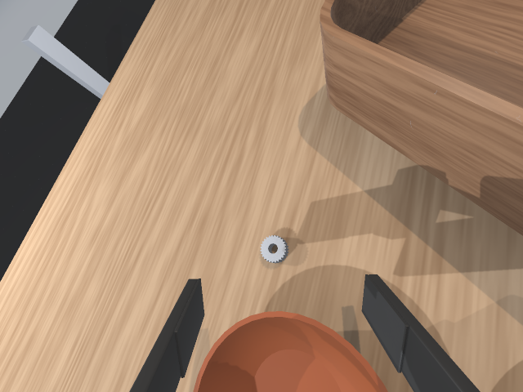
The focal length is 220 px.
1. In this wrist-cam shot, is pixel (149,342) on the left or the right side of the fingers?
left
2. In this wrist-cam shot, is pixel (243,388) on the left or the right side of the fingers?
left
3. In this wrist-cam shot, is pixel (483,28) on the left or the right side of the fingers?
right
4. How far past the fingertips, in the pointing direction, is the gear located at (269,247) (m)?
0.053 metres
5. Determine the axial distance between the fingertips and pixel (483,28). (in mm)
97 millimetres
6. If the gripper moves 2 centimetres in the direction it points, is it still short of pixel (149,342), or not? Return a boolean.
true
